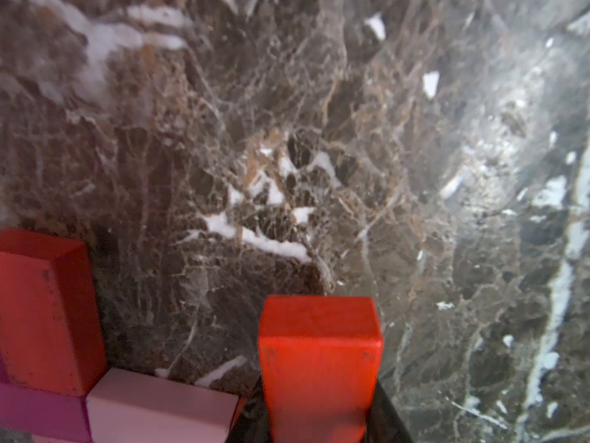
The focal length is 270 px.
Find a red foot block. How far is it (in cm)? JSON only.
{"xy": [30, 268], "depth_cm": 9.0}
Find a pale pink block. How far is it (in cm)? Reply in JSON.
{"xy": [153, 416], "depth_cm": 11.4}
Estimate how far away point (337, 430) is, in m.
0.080
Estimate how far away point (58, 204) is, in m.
0.096
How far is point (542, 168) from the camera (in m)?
0.082
